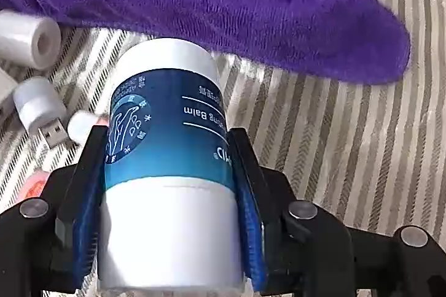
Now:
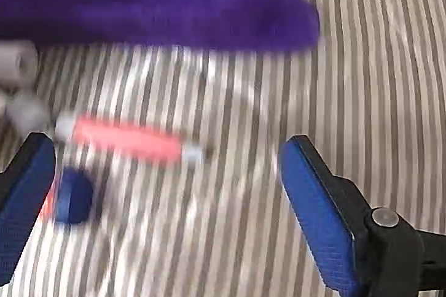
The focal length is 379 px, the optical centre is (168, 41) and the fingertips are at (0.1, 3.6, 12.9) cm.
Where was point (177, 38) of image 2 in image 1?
[239, 39]
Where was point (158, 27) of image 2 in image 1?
[218, 21]
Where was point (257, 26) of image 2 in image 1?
[341, 40]
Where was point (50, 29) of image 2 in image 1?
[84, 6]
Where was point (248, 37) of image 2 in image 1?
[327, 52]
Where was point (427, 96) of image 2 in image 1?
out of view
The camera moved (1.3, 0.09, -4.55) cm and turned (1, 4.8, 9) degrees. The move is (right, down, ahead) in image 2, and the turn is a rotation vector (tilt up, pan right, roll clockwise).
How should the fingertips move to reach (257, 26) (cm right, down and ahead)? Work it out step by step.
In image 1: (341, 40)
Lens distortion: too large to triangulate
Depth ≈ 20.1 cm
Right of the camera = (x − centre x) × depth / focal length = (257 − 168) × 20.1 / 379 = 4.7 cm
Down from the camera = (y − centre y) × depth / focal length = (26 − 41) × 20.1 / 379 = -0.8 cm
Offset = (right, down, depth) − fingertips = (4.7, -0.8, 20.1) − (0.1, 3.6, 12.9) = (4.6, -4.4, 7.2) cm
Between the fingers? no
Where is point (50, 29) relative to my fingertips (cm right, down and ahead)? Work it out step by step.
In image 1: (84, 6)
Lens distortion: small
Corrected for the turn = (84, 6) rotated by (-1, -4.8, -9) degrees = (46, 28)
Disparity in x = 46 − 50 = -4 px, too small to triangulate
Depth ≈ 23.3 cm
Right of the camera ≈ -7.6 cm
Down from the camera ≈ -0.8 cm
Offset = (right, down, depth) − fingertips = (-7.6, -0.8, 23.3) − (0.1, 3.6, 12.9) = (-7.7, -4.4, 10.4) cm
Between the fingers? no
